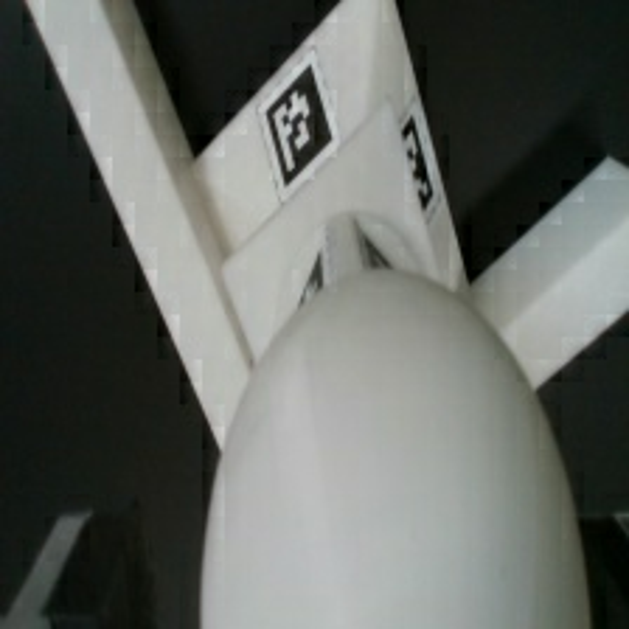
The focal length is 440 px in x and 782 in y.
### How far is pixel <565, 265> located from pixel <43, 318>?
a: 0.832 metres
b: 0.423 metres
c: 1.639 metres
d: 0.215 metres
d

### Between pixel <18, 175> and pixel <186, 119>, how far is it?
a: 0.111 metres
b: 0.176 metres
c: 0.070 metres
c

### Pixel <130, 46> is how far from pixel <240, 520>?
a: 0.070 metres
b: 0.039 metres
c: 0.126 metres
c

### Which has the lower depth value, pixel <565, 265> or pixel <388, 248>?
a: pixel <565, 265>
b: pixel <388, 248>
b

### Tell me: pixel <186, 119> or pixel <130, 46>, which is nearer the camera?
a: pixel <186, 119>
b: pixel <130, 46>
b

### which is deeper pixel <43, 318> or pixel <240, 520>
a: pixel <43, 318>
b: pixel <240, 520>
a

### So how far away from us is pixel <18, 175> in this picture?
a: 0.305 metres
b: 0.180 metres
b

